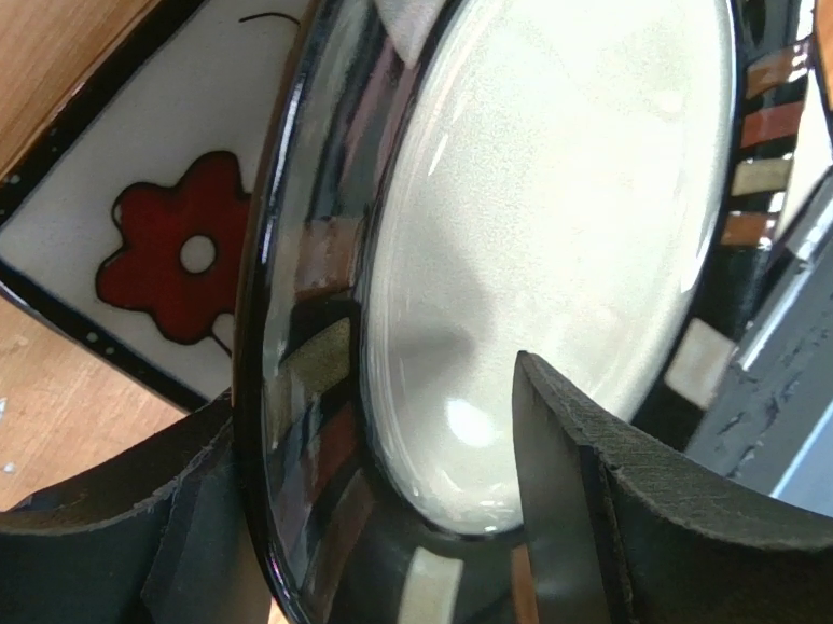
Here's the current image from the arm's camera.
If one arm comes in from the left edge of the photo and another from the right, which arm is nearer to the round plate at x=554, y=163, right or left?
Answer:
right
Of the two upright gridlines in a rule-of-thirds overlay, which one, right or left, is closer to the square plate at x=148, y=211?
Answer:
left
